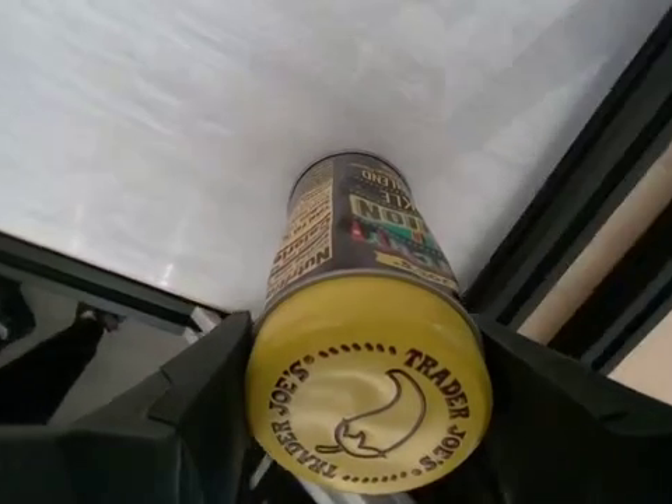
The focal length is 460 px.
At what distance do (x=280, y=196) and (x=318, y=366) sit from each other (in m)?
0.112

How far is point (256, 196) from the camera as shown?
0.181m

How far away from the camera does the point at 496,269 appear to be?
0.202m

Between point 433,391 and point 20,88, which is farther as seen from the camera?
point 20,88

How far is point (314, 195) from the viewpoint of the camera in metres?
0.139

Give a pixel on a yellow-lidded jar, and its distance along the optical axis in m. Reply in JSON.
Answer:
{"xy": [368, 336], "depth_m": 0.077}

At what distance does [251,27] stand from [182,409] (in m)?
0.133

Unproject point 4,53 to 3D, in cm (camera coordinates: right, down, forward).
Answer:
(-11.4, -6.8, 15.0)

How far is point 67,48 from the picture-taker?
0.493ft

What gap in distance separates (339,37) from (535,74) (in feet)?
0.235

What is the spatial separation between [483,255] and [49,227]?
0.184 m

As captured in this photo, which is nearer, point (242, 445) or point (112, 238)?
point (242, 445)

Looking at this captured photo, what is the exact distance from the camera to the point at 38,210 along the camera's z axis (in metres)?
0.178

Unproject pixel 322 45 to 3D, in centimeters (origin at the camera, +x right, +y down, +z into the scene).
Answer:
(-0.5, -7.1, 15.7)

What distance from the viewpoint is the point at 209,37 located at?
0.152m

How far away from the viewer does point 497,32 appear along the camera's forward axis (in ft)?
0.519

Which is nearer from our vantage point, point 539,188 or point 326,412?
point 326,412

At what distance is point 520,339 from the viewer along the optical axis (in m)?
0.091
